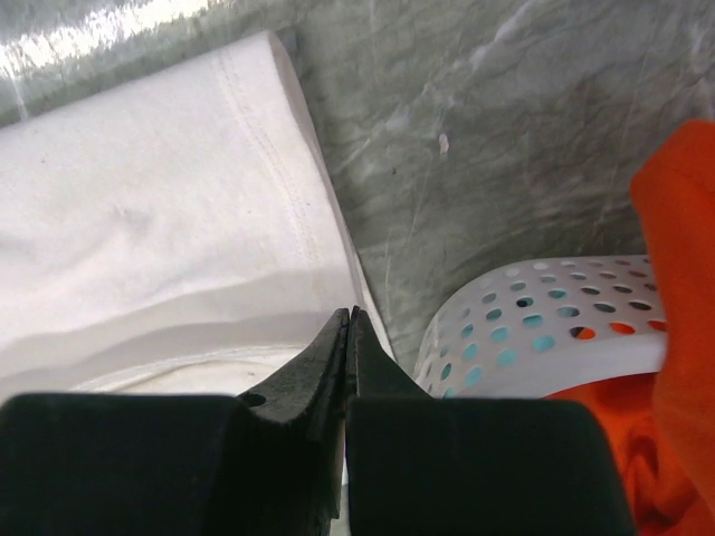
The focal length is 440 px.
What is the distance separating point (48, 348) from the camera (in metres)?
0.195

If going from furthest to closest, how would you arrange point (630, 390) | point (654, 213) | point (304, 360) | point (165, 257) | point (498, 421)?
point (165, 257) → point (630, 390) → point (654, 213) → point (304, 360) → point (498, 421)

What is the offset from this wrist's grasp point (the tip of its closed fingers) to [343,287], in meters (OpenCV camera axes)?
(-0.004, -0.010, 0.030)

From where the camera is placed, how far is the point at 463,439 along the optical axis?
0.104 ft

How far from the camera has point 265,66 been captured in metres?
0.134

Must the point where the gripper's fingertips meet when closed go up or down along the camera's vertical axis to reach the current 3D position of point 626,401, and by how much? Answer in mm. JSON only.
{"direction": "down", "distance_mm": 28}

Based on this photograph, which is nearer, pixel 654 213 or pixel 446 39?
pixel 654 213

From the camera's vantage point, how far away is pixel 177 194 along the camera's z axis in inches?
6.28

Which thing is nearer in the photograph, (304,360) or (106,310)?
(304,360)

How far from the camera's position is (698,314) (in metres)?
0.105

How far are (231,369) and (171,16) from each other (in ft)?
0.473

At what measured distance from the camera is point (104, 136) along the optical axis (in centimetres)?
14.4

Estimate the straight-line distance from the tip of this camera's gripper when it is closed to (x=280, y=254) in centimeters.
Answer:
4.4

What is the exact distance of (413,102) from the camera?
6.25 inches

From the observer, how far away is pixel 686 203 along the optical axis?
119 millimetres

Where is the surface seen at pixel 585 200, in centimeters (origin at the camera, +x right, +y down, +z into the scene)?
(9.1, -2.7, 18.0)

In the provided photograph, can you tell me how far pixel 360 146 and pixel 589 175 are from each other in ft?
0.303

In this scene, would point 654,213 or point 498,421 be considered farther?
point 654,213

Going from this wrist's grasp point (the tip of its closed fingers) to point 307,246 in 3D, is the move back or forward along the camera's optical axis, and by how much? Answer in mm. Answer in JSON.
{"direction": "forward", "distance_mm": 22}

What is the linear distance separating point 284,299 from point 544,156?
0.119 metres

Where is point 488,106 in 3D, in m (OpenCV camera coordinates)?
(0.045, -0.058, 0.160)

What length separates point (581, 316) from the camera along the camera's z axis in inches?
5.41

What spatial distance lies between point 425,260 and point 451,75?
76 millimetres

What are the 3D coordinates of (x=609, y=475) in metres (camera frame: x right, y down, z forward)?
(0.017, 0.015, 0.031)

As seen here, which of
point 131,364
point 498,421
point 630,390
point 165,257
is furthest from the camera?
point 131,364

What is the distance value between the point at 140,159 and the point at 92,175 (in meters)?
0.019

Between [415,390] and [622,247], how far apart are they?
155 millimetres
